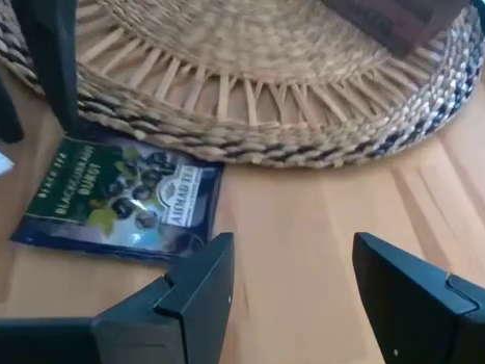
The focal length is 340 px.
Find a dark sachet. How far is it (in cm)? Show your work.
Location: (124, 203)
Endpoints: (43, 181), (214, 215)
Span in the image = sqrt((214 - 43)^2 + (215 - 181)^2) = 174 px
True span ≈ 7.5 cm
Distance = focal length * true span / span in the image = 340 * 7.5 / 174 = 14.7 cm
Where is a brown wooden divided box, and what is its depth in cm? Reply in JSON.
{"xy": [403, 22], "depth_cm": 22.3}
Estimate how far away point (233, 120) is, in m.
0.181
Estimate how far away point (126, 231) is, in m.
0.139
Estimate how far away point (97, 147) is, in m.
0.157
